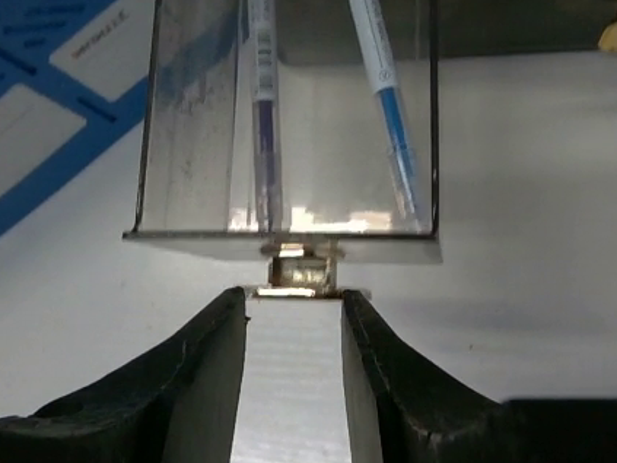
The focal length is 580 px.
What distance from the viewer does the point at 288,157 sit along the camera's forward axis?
0.984ft

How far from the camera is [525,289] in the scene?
259mm

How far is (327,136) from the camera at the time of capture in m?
0.296

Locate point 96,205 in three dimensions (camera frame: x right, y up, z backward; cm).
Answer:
(-12.0, 1.5, -32.5)

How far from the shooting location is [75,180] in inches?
13.07

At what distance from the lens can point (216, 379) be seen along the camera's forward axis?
4.52 inches

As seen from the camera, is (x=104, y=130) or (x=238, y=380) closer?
(x=238, y=380)

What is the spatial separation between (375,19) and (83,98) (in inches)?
6.35

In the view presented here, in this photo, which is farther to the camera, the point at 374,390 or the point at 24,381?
the point at 24,381

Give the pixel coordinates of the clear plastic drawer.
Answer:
[183, 76]

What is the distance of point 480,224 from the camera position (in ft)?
0.883

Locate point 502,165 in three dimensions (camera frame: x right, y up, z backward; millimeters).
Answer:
(92, 31, -271)

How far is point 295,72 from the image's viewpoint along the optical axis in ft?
1.005

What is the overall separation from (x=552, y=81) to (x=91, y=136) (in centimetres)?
23.7

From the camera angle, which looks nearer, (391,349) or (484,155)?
(391,349)

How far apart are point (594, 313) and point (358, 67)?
0.164m

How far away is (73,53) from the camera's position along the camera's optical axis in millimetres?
255
